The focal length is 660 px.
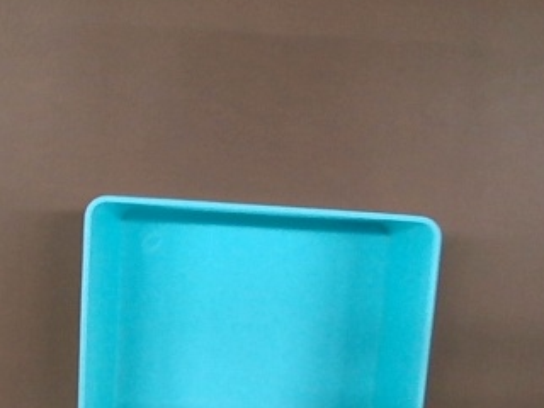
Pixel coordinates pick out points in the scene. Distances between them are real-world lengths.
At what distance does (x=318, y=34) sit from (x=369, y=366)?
0.28 m

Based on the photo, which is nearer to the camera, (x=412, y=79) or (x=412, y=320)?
(x=412, y=320)

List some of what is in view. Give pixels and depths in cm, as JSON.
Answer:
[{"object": "bin", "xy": [250, 345], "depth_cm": 55.0}]

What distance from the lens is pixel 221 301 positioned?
1.795ft

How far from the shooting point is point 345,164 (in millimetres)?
553

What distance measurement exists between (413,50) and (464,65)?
44 mm

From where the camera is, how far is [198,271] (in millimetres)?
545

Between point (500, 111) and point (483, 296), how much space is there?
0.15 meters

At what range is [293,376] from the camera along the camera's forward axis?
55.3 cm

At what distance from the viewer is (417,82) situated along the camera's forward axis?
1.822 feet

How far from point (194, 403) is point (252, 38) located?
308mm

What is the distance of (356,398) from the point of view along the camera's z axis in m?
0.56

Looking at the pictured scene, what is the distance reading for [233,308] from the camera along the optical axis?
1.798 ft

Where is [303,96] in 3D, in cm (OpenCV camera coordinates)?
(2.4, -8.7, 54.8)

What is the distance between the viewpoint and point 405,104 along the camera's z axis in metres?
0.56

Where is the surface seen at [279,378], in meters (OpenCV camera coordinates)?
(0.006, 0.149, 0.552)
